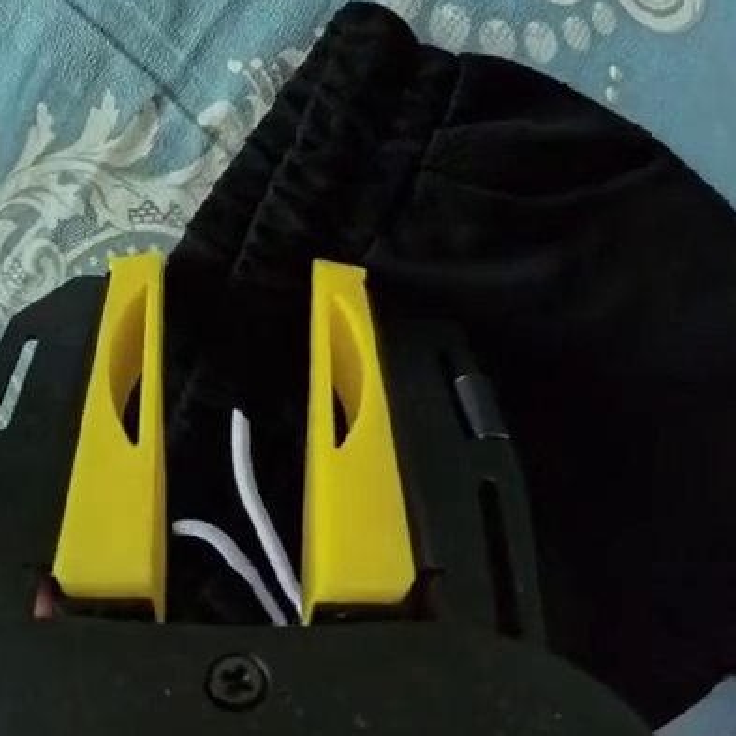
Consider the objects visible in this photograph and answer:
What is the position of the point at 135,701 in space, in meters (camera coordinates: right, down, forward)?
(-0.021, 0.035, 0.045)

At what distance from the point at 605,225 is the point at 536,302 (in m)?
0.047

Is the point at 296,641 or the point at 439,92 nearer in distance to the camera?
the point at 296,641

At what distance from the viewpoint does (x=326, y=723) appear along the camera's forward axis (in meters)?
0.048

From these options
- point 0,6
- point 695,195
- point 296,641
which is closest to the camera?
point 296,641

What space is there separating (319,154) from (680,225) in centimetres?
17.1

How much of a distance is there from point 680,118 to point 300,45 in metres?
0.183

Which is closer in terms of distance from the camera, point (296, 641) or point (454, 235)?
point (296, 641)

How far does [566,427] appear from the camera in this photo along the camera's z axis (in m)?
0.221

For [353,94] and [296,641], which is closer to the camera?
[296,641]

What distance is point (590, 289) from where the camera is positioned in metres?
0.209

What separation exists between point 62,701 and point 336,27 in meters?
0.195

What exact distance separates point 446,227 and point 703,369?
150 mm

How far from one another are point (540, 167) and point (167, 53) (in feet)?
0.488

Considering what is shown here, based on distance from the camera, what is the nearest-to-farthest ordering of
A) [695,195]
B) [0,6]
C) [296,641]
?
[296,641], [0,6], [695,195]

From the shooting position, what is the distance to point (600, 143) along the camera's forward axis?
0.194 meters

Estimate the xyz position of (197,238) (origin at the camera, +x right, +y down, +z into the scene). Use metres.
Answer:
(-0.058, -0.044, 0.171)

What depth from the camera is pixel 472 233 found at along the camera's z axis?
0.623 ft

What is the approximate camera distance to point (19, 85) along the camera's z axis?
14.9cm

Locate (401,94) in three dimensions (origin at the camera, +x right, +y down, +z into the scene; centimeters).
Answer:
(1.5, -9.3, 16.8)

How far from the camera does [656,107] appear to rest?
0.212m

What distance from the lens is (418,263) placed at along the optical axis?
189mm

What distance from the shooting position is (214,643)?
51 mm
